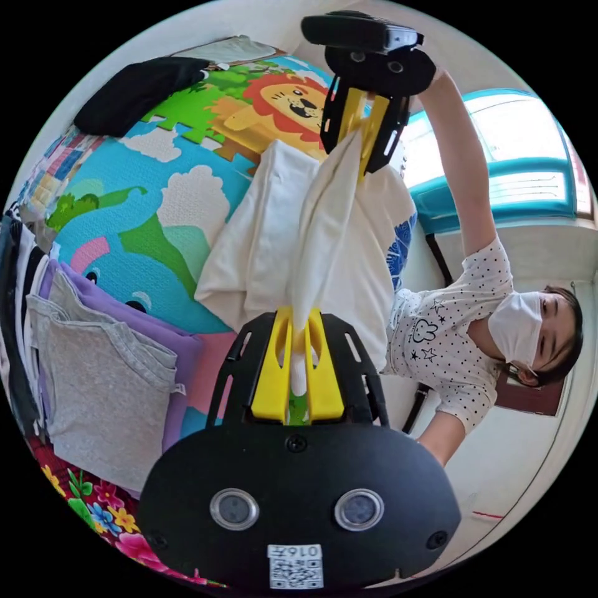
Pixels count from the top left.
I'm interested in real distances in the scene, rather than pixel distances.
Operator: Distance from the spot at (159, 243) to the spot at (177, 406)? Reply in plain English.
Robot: Around 0.288 meters.
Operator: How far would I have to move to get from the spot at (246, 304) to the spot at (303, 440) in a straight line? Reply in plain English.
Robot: Around 0.245 meters.
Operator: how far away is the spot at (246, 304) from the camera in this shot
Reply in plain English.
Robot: Its depth is about 0.271 meters.
